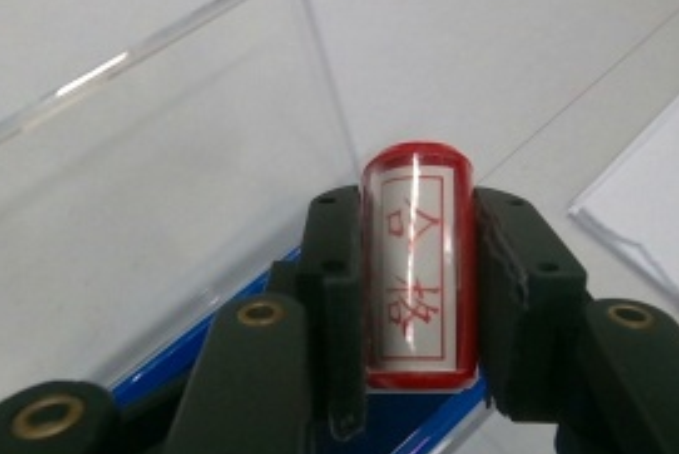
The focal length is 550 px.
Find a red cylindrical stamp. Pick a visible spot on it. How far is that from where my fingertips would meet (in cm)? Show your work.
Where the fingertips would meet: at (402, 262), depth ~ 10.8 cm
Red cylindrical stamp: at (417, 176), depth ~ 10.3 cm
Forward = object depth - fingertip depth = 10.3 - 10.8 = -0.5 cm
Right of the fingertips ~ 0.3 cm
Down from the fingertips ~ -1.6 cm
Straight-line distance = sqrt(forward**2 + right**2 + down**2) = sqrt((-0.5)**2 + 0.3**2 + (-1.6)**2) = 1.7 cm
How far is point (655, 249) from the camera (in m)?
0.214
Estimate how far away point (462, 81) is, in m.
0.245
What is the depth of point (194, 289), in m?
0.202
